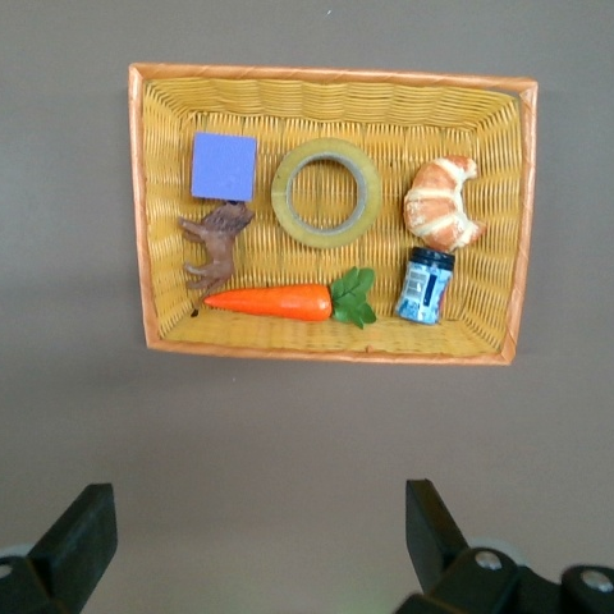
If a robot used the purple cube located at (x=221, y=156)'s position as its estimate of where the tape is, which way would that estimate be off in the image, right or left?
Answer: left
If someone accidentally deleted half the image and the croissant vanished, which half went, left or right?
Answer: right
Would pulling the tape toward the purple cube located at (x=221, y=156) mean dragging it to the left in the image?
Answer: yes
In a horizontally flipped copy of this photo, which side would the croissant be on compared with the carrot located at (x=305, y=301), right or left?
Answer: left
